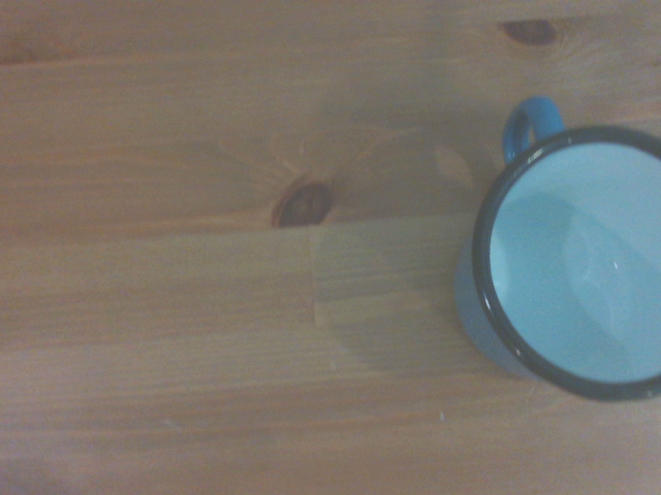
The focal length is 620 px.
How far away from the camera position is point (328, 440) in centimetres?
28.1

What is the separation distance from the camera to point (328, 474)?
0.914 feet

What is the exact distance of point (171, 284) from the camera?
29.6 cm

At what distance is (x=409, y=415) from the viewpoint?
282mm

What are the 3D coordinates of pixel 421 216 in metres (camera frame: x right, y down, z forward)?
(0.045, -0.019, 0.297)

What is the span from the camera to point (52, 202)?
0.998ft

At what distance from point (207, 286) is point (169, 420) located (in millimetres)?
63

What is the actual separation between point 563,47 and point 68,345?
0.908ft

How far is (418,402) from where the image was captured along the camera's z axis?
0.28 metres

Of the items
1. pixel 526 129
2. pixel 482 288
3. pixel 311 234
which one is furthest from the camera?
pixel 311 234

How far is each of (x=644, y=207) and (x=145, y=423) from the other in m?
0.23

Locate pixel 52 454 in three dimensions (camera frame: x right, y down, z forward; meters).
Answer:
(-0.124, 0.090, 0.284)

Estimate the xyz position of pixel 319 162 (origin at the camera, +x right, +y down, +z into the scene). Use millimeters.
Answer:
(-4, -45, 303)

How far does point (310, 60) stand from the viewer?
312mm

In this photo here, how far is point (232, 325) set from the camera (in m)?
0.29

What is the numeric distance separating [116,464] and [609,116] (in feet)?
0.92

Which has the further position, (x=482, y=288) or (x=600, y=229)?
(x=600, y=229)

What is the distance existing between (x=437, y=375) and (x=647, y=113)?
16.2cm

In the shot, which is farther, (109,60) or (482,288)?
(109,60)

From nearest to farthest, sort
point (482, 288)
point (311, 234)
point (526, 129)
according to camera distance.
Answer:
1. point (482, 288)
2. point (526, 129)
3. point (311, 234)

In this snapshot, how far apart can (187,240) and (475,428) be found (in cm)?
15.9

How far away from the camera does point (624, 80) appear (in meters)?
0.30
